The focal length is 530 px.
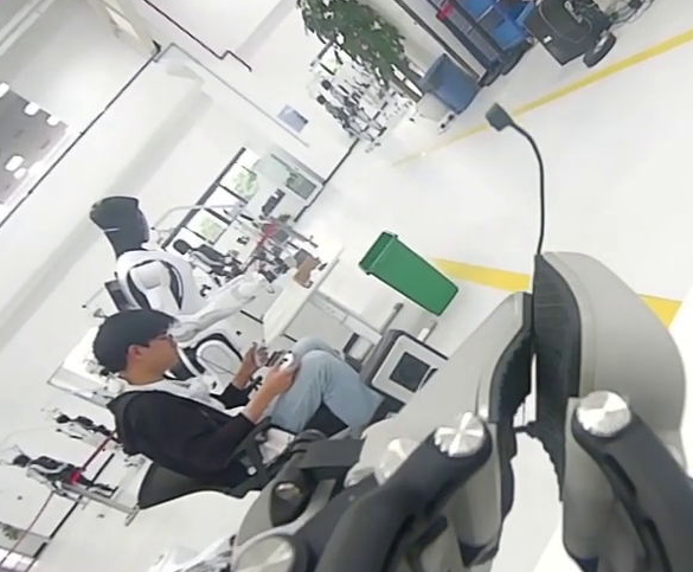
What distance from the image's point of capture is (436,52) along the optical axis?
5232 mm

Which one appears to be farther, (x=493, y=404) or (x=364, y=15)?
(x=364, y=15)

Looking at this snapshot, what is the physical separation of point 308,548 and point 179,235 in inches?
272.60

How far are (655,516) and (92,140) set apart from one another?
7.59 metres

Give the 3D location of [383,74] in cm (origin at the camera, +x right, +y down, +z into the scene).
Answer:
(43.0, -220.2, 566.7)

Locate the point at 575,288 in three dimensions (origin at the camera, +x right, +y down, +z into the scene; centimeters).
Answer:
(4.4, 0.0, 9.4)

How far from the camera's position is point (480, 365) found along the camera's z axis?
0.325ft

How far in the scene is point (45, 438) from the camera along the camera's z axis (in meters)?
6.90

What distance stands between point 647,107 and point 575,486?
2618mm

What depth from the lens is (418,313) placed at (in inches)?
116.35

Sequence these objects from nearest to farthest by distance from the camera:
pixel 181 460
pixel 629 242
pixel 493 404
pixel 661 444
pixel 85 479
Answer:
pixel 661 444
pixel 493 404
pixel 629 242
pixel 181 460
pixel 85 479

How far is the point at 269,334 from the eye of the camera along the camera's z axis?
2.67 m

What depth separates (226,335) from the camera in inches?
109.99

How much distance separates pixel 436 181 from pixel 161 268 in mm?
2418

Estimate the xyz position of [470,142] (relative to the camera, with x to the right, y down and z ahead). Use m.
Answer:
(1.052, -1.206, 4.364)

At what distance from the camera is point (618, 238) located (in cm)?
178.4

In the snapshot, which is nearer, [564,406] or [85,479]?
[564,406]

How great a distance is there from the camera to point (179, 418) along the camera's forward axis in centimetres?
208.5

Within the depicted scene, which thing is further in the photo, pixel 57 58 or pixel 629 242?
pixel 57 58

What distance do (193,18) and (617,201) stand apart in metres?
6.19

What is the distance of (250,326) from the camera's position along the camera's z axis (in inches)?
112.24

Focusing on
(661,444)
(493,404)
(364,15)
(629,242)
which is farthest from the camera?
(364,15)

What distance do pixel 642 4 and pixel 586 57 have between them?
0.47 m
